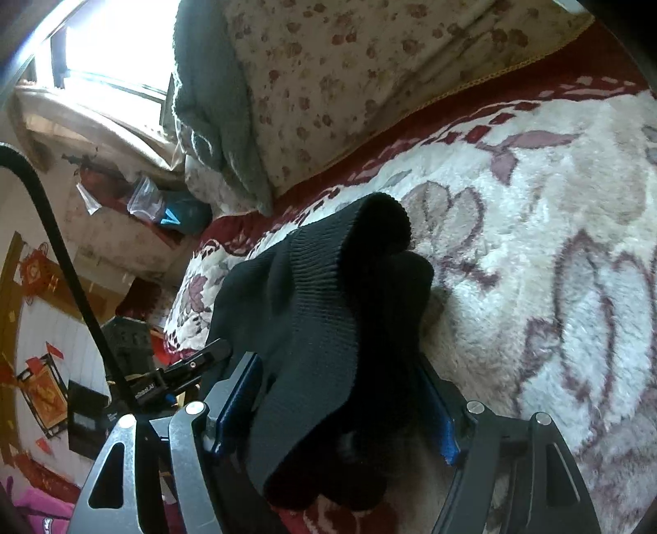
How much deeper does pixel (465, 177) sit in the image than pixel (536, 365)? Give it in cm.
7.2
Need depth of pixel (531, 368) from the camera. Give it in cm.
7.2
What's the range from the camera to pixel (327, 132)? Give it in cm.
37.6
